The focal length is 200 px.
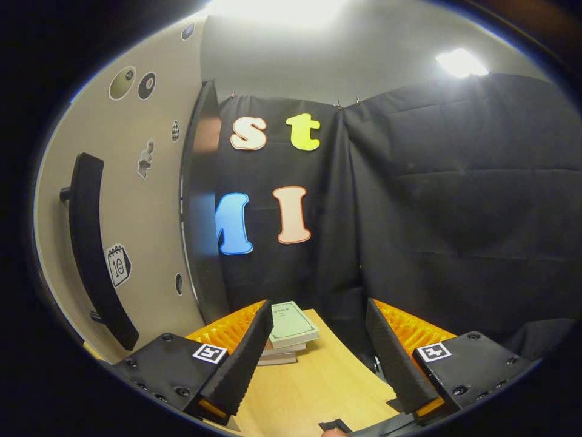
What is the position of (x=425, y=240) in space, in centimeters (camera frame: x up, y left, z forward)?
(-9.5, -50.9, 60.5)

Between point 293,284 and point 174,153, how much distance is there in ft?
2.528

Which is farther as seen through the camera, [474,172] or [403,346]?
[474,172]

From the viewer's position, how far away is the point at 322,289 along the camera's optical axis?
0.898 m

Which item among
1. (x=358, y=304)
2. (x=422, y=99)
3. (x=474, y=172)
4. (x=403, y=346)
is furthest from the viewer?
(x=358, y=304)

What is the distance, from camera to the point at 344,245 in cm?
88.4

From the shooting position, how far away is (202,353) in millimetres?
61

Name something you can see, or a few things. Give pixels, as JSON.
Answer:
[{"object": "wooden bench", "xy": [318, 388]}]

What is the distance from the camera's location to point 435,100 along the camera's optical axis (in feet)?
1.709

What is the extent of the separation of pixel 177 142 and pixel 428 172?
0.802m

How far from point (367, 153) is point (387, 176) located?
7.06 inches

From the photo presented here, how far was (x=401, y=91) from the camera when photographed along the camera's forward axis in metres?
0.660

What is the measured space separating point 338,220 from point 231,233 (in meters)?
0.490

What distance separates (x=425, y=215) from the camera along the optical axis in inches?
23.97

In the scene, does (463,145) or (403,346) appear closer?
(403,346)

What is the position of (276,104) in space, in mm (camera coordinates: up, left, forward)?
(712, 107, 900)

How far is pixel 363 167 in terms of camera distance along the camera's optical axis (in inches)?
33.17

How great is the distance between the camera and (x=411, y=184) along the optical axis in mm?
658
